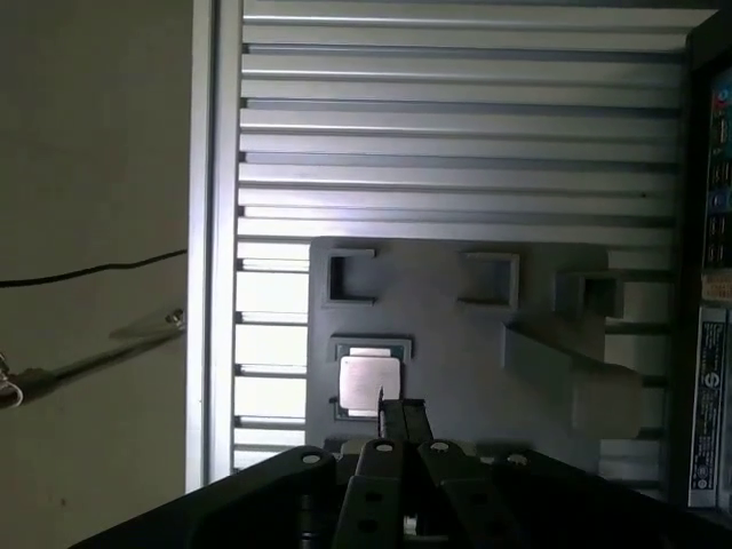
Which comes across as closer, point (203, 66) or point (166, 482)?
point (203, 66)

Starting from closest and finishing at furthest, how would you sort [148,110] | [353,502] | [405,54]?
[353,502] < [405,54] < [148,110]

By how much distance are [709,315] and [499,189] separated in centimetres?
17.0

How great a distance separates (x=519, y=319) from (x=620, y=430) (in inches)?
5.57

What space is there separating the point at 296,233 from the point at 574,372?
0.695 feet

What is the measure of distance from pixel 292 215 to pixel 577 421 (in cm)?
23.0

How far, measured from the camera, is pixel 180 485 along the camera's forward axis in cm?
115.6

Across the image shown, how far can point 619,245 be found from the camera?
1.085ft

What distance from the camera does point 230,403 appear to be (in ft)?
1.116

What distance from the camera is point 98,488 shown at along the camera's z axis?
1170 millimetres

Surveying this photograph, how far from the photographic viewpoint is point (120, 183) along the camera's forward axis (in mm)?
1132

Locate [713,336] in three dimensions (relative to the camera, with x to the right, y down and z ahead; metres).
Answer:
(0.242, 0.040, 0.312)

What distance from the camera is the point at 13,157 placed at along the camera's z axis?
113.0cm

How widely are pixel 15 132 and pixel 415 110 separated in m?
1.247

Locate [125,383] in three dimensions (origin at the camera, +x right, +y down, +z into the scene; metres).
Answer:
(-0.619, 0.266, 1.149)

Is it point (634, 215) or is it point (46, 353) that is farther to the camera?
point (46, 353)

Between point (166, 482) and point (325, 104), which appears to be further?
point (166, 482)

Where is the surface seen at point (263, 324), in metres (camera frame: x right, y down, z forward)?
(-0.077, 0.033, 0.338)

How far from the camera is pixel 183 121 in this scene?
1122 millimetres

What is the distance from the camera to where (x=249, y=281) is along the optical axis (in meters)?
0.336

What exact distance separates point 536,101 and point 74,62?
1.244 m

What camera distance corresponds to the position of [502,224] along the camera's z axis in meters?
0.331

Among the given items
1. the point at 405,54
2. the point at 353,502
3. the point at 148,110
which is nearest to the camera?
the point at 353,502
